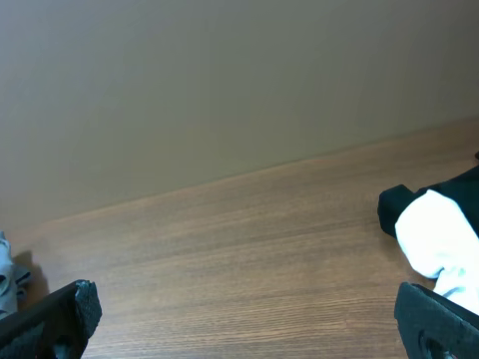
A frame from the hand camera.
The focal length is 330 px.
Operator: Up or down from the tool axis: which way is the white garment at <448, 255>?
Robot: down
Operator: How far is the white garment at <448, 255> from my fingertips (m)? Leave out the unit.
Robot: 0.261
